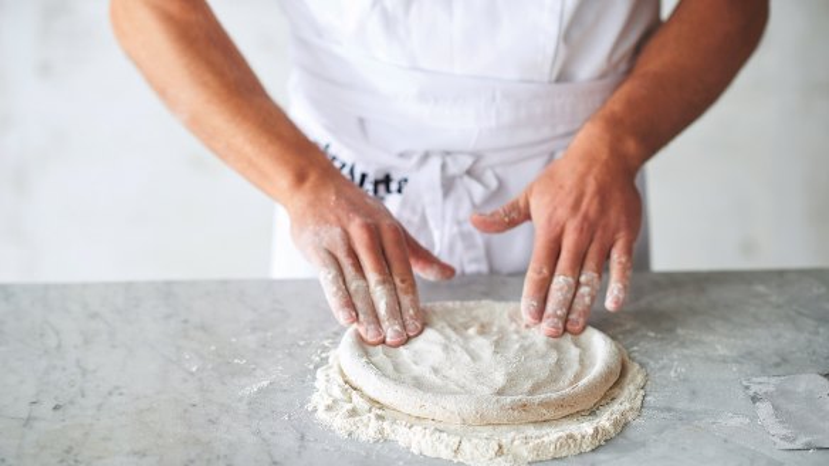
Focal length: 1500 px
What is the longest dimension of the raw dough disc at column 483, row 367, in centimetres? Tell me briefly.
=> The maximum extent of the raw dough disc at column 483, row 367 is roughly 26 centimeters.
